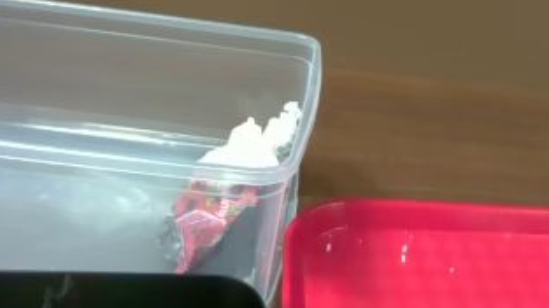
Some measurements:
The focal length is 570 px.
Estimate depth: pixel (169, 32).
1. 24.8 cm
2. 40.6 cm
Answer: 2
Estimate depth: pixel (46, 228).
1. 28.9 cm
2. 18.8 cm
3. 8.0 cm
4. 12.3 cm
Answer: 1
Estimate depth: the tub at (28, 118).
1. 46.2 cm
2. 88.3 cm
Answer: 1
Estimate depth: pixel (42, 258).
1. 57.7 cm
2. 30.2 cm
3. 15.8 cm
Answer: 2
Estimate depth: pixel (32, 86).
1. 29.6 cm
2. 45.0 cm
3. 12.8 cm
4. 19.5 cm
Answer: 2
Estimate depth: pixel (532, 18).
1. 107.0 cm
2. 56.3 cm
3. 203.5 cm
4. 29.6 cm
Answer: 2
